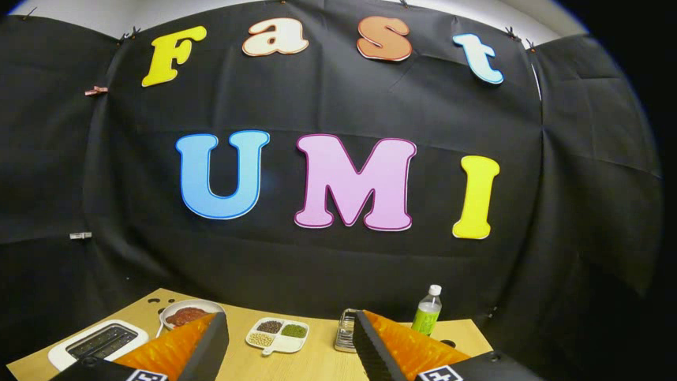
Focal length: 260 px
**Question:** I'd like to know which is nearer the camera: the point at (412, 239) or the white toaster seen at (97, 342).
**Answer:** the white toaster seen at (97, 342)

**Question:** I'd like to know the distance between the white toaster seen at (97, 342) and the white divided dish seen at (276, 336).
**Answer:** 45.4 centimeters

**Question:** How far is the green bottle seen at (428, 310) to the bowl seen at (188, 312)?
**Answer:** 67.2 centimeters

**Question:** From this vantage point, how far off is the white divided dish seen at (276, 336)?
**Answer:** 56.0 centimeters

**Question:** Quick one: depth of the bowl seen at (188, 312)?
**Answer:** 58.5 centimeters

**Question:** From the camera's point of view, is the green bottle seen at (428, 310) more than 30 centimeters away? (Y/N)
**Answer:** Y

